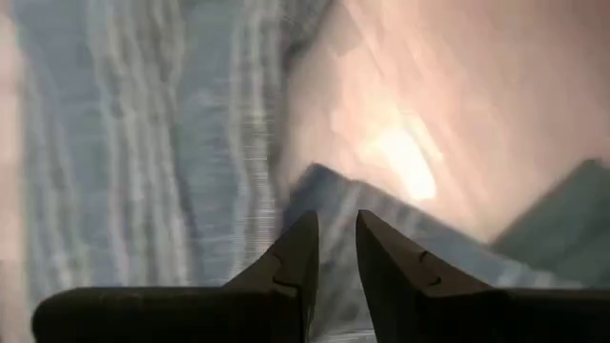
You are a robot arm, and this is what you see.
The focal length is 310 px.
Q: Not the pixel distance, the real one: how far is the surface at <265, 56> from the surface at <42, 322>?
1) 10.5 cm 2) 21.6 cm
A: 2
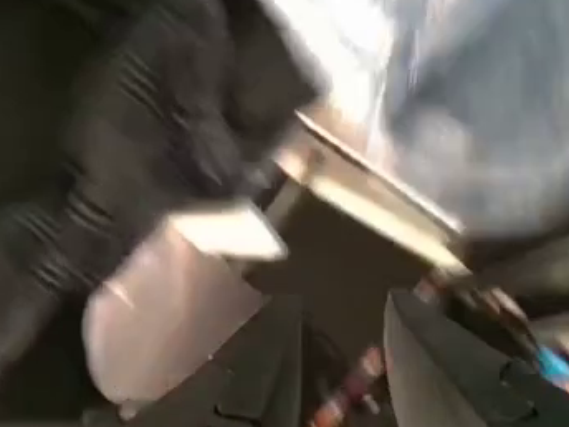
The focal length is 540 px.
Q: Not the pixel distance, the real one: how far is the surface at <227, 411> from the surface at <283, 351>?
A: 1.8 cm.
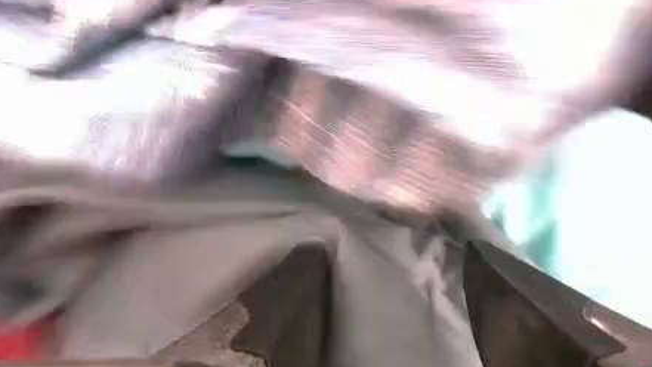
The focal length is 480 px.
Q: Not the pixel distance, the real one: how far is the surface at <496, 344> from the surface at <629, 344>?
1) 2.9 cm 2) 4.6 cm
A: 1
